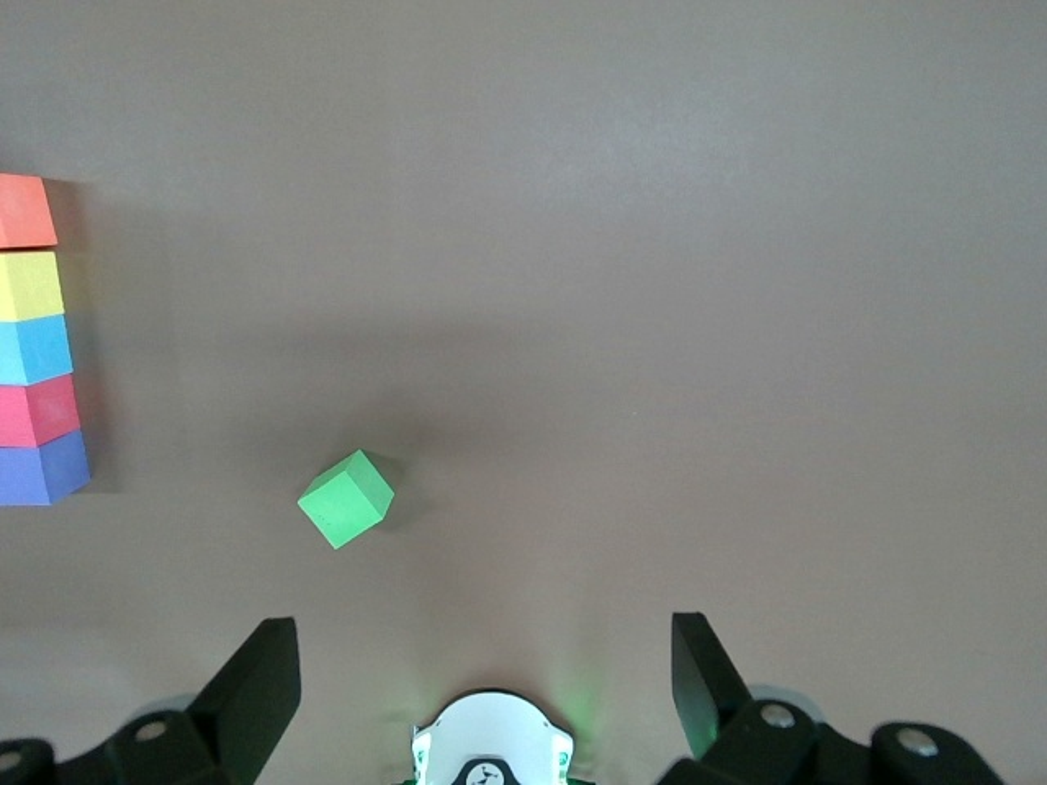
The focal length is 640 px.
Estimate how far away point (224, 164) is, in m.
0.583
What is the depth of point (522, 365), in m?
0.632
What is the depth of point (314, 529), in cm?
68.0
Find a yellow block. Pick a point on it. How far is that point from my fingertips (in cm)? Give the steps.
Where the fingertips would meet: at (485, 625), depth ≈ 16.4 cm
Yellow block: at (30, 293), depth ≈ 57.8 cm
Forward = object depth - fingertip depth = 57.8 - 16.4 = 41.4 cm
Right of the fingertips ≈ -44.8 cm
Down from the fingertips ≈ -15.3 cm
Straight-line distance = √(forward² + right² + down²) = √(41.4² + (-44.8)² + (-15.3)²) = 62.9 cm
